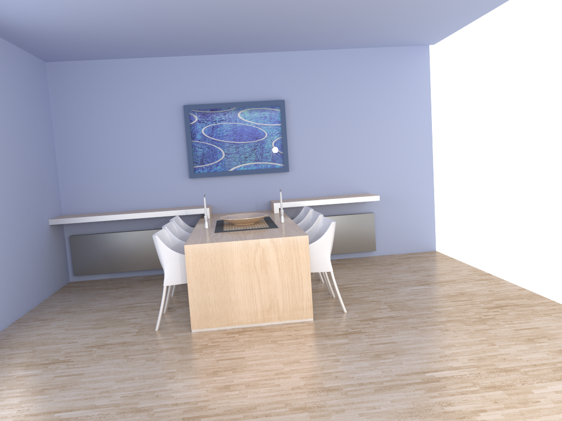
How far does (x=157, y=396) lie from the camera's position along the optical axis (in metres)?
2.88

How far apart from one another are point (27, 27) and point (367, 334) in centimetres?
403

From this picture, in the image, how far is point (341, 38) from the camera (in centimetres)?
560

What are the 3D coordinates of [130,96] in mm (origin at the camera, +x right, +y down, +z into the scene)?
(-1841, -1397, 5970)

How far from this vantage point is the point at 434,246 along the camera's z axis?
21.5 feet

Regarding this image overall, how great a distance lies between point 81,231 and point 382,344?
4198mm

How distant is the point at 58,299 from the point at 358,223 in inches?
144

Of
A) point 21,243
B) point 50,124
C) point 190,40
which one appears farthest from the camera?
point 50,124

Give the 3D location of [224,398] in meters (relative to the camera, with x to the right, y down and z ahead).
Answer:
(-0.32, 1.08, 2.80)

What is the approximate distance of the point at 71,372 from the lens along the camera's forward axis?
3303mm

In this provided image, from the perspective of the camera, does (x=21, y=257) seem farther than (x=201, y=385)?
Yes

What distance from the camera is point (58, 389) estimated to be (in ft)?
10.0

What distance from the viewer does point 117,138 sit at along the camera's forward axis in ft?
19.7

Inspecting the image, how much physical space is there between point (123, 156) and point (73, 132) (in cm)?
65

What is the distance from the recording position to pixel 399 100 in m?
6.31

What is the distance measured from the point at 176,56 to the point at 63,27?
1.63m

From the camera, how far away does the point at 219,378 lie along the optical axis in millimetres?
3061

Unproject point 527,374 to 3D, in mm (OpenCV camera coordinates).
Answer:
(1442, 960, 2844)

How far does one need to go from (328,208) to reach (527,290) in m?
2.61

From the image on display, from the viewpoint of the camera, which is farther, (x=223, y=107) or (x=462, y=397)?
(x=223, y=107)

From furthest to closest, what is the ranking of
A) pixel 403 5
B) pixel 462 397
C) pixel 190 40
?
pixel 190 40
pixel 403 5
pixel 462 397

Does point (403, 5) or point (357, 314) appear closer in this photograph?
point (357, 314)

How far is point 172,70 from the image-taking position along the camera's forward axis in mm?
5990
